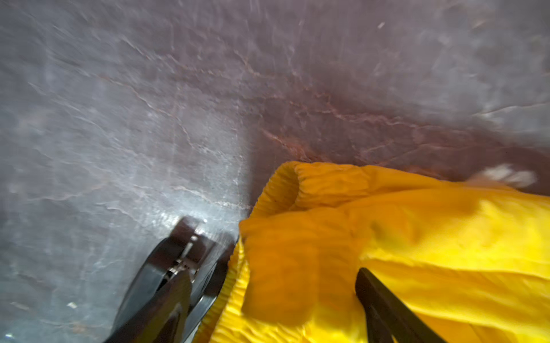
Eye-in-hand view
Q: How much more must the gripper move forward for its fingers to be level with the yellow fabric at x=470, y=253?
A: 1.3cm.
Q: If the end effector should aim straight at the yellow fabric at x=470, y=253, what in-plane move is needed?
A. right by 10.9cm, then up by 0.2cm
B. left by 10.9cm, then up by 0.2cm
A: A
